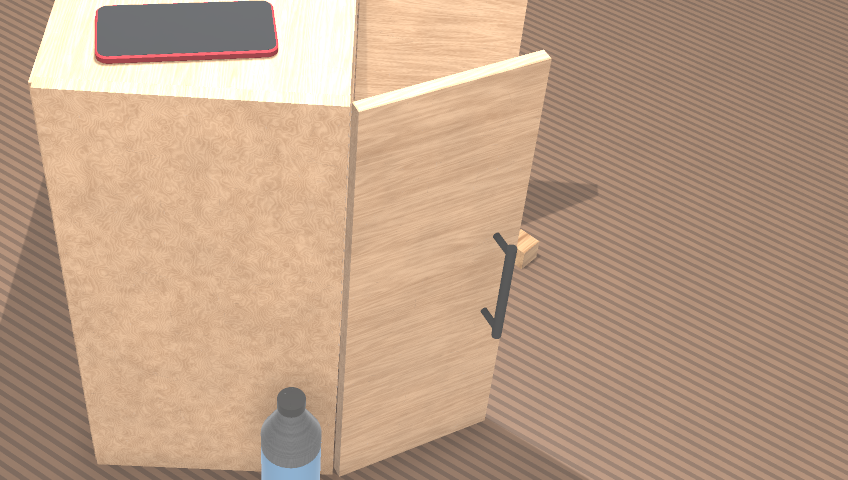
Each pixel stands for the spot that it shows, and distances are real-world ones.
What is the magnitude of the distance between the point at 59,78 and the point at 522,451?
0.737 metres

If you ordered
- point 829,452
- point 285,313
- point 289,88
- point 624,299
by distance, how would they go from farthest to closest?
point 624,299
point 829,452
point 285,313
point 289,88

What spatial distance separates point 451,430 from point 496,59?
452 millimetres

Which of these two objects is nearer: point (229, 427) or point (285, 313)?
point (285, 313)

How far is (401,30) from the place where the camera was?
157.0 cm

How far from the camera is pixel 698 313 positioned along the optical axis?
175.6 cm

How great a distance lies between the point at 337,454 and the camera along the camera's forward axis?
59.41 inches

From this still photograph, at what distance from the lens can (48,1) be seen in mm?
2116

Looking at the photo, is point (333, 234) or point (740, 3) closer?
point (333, 234)

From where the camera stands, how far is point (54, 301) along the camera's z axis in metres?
1.685

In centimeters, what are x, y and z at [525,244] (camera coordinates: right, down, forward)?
(13.7, 0.6, 177.5)

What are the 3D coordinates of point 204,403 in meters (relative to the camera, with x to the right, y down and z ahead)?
(-0.240, 0.179, 1.437)

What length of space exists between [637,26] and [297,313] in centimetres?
108.0

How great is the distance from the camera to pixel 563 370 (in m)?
1.670

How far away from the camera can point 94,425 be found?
1.466 meters

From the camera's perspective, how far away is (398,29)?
1.569 metres

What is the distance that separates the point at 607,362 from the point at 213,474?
0.519m
